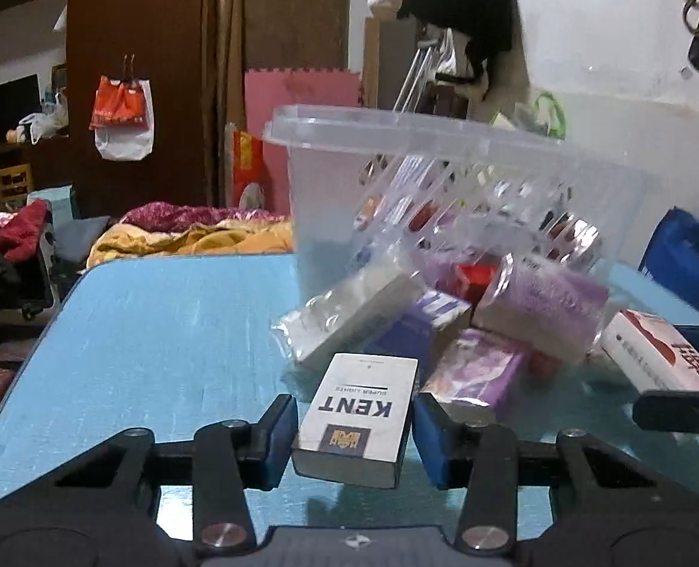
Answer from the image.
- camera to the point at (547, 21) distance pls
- about 104.0 cm
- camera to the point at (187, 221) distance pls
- about 117.5 cm
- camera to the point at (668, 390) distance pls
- about 15.3 cm
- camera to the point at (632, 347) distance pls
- about 17.8 cm
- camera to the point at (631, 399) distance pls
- about 22.9 cm
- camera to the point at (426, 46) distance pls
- about 174.4 cm
